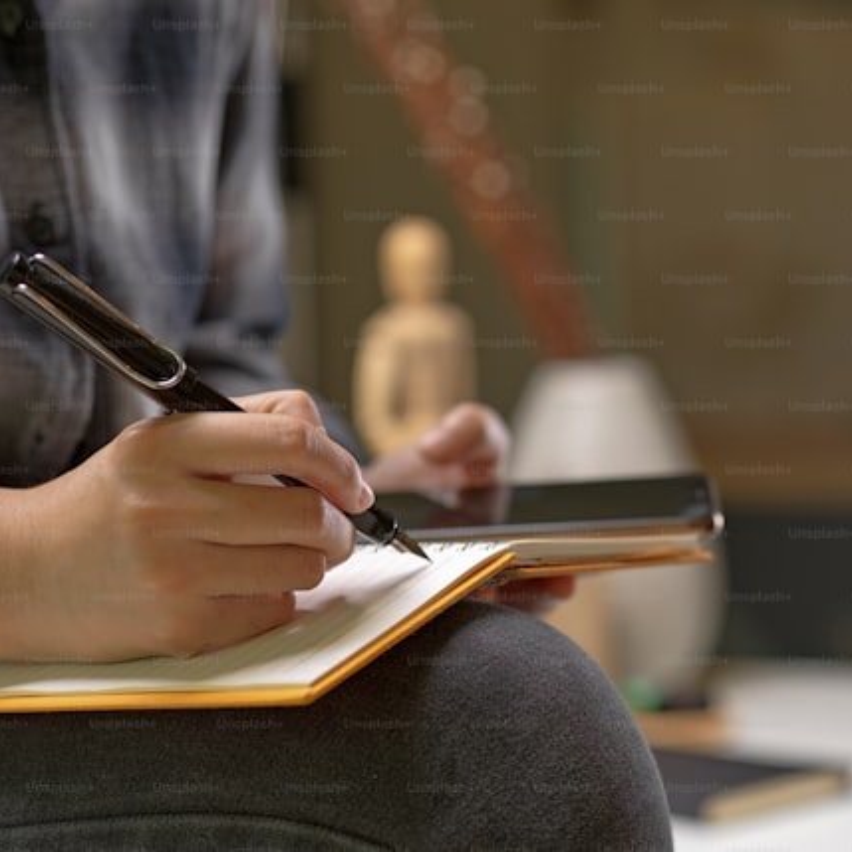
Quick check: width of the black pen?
1.3 cm

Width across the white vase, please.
10.9 cm

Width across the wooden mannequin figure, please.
6.6 cm

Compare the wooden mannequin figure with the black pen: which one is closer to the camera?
The black pen

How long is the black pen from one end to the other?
14.1 cm

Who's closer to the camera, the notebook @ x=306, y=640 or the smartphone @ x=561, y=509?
The notebook

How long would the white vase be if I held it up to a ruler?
20.6 cm

